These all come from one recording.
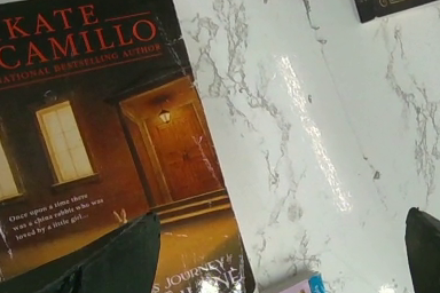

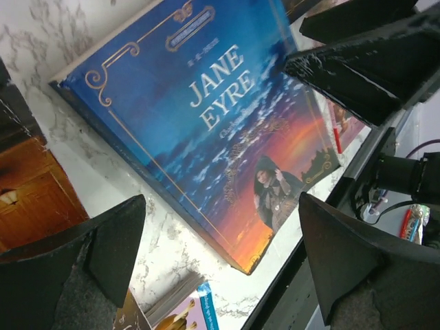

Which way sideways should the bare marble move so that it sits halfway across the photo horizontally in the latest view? Right.
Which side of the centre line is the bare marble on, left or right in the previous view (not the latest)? Right.
